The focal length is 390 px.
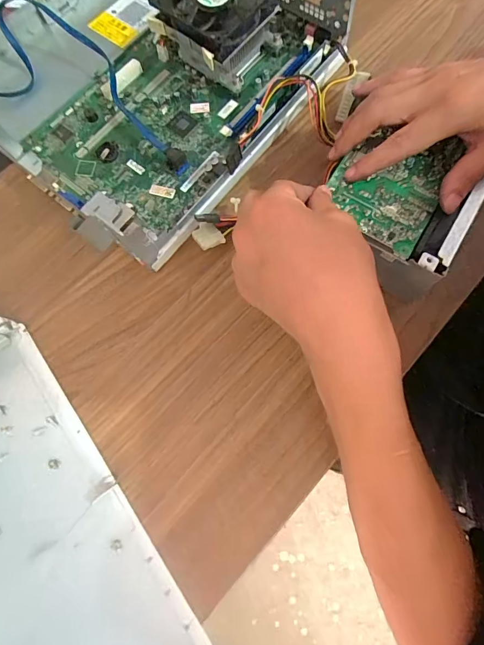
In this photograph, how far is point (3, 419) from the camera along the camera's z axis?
35.0cm

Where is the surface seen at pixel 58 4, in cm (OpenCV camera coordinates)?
(-21.4, -37.1, 40.8)

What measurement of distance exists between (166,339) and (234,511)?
14.3 centimetres

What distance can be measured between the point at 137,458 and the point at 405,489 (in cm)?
20.3

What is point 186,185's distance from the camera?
0.37 metres

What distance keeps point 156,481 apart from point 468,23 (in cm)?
58.5

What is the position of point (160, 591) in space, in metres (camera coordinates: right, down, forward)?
(-0.057, 0.187, 0.322)

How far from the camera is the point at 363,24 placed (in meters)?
0.41

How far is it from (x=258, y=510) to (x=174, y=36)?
0.43 metres

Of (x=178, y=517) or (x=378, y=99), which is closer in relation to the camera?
(x=378, y=99)

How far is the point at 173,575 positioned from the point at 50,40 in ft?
1.80

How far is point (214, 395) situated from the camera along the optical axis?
0.34 m

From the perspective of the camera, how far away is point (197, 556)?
0.33 m

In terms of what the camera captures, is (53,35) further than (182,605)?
Yes

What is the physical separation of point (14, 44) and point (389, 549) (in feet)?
1.82

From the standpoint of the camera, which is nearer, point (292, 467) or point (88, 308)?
point (292, 467)

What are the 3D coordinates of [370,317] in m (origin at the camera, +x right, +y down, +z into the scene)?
(0.067, -0.004, 0.204)

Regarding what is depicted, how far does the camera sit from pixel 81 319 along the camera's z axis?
36.2cm

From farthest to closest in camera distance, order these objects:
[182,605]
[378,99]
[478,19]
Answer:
1. [478,19]
2. [182,605]
3. [378,99]

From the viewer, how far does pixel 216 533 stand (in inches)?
12.79

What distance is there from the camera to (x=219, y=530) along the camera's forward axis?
1.066 ft

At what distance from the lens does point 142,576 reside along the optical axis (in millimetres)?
325

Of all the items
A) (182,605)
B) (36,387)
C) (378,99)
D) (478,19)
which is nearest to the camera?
(378,99)
